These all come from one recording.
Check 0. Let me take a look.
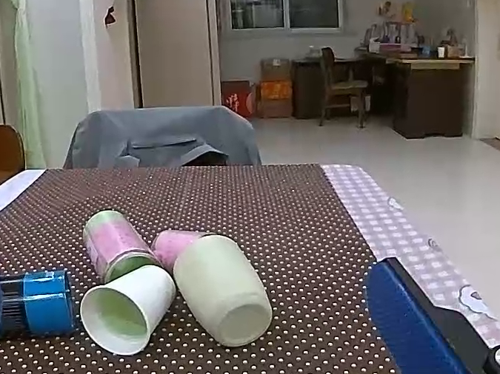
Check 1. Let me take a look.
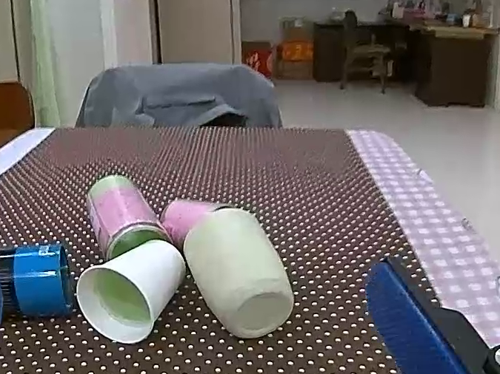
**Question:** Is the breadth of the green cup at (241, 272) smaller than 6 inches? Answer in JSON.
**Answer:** {"result": true}

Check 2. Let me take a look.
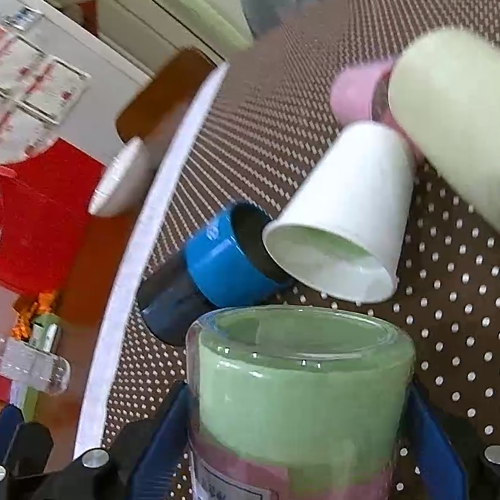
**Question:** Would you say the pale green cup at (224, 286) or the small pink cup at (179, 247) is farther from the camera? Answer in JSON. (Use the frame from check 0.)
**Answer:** {"result": "small pink cup"}

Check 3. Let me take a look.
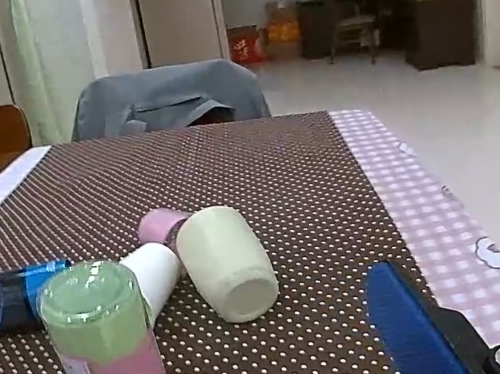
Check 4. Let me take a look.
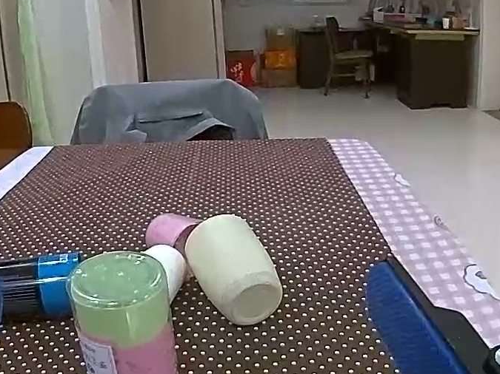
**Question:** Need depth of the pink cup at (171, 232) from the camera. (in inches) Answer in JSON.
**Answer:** {"result_in": 19.5}

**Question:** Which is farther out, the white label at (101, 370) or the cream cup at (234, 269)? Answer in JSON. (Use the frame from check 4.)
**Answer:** {"result": "cream cup"}

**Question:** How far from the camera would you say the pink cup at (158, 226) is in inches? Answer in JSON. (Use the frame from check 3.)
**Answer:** {"result_in": 19.1}

